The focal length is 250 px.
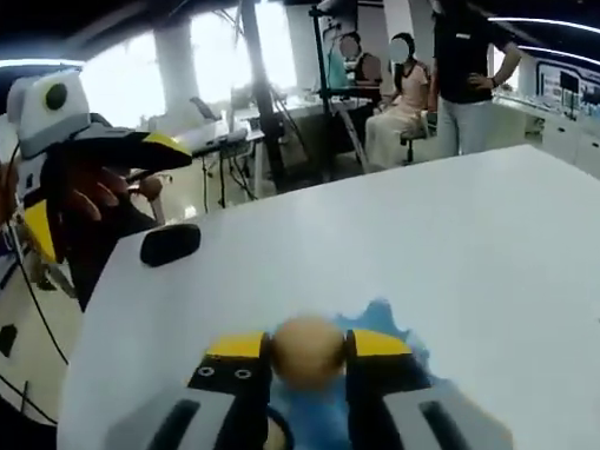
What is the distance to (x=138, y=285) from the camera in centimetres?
27.4

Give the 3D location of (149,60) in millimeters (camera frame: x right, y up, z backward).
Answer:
(-2589, 2723, -2911)

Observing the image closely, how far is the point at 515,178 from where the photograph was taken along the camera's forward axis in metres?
0.369

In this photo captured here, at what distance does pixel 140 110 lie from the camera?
3.271 m

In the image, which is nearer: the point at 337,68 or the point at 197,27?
the point at 337,68

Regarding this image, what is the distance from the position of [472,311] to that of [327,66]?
159.6cm

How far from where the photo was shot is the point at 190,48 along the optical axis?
119.98 inches

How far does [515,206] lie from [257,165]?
1.666 metres

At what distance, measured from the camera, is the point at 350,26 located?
1.073 meters

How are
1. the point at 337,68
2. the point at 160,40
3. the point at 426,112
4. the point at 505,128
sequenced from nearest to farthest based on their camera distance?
the point at 337,68 → the point at 426,112 → the point at 505,128 → the point at 160,40

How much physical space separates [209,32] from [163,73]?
1033 mm

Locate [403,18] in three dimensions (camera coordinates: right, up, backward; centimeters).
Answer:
(160.0, 323.3, -260.9)

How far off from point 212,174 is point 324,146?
1617mm

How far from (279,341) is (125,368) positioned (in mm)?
193

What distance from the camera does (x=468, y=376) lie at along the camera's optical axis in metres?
0.129

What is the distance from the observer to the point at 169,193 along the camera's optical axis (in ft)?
8.917

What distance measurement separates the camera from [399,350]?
0.081 m

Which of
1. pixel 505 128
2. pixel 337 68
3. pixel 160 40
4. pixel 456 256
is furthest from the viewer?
pixel 160 40

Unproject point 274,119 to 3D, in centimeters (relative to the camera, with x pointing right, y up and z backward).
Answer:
(-6.3, 24.9, -54.9)

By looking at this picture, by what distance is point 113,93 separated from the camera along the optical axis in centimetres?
292.6

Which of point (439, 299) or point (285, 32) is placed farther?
point (285, 32)

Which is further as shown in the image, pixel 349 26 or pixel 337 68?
pixel 337 68

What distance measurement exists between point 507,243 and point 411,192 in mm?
183
